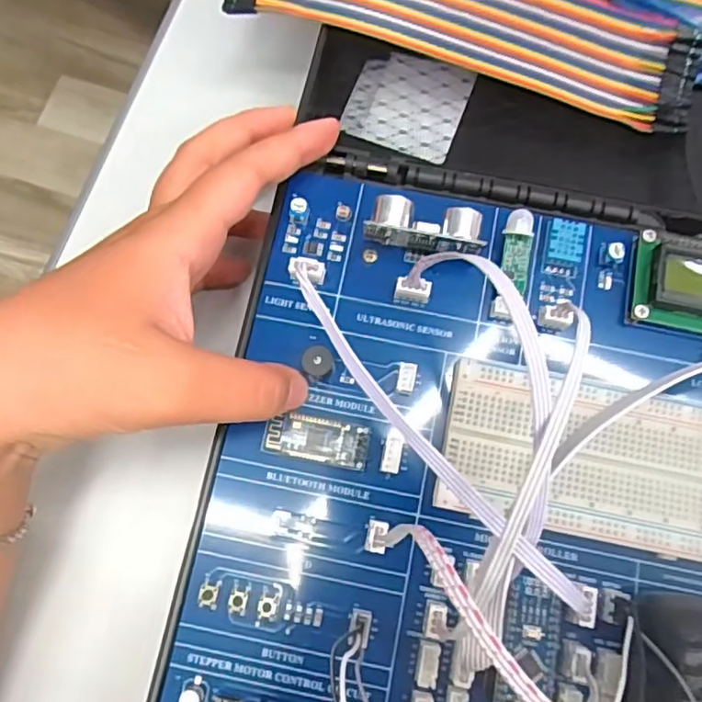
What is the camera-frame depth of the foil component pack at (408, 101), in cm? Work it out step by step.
Edges: (355, 84), (460, 121)
Actual size parallel to the image plane ~ 5.0 cm
Apparent size = sqrt((460 - 355)**2 + (121 - 84)**2) = 111 px
Focal length ~ 610 px
Depth = focal length * actual size / apparent size = 610 * 5.0 / 111 = 27.5 cm
